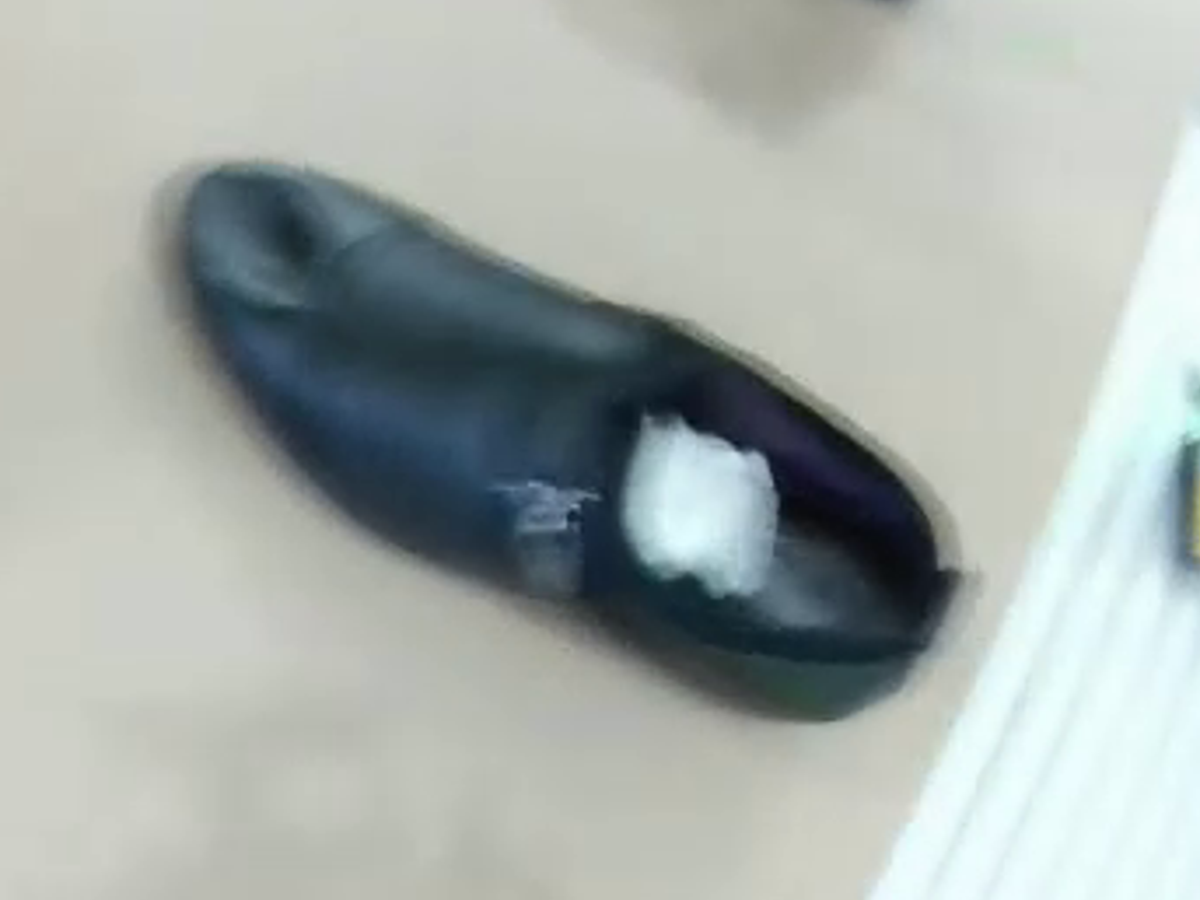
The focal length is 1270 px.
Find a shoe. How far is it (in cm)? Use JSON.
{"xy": [544, 439], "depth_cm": 34.8}
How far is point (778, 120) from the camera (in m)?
0.454
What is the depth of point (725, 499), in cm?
35.4
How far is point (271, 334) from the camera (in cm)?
38.2
